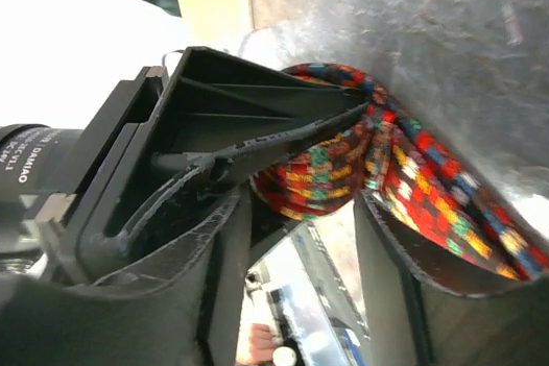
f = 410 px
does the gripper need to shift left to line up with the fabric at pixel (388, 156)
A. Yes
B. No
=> B
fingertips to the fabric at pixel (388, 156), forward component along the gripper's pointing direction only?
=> 0.025 metres
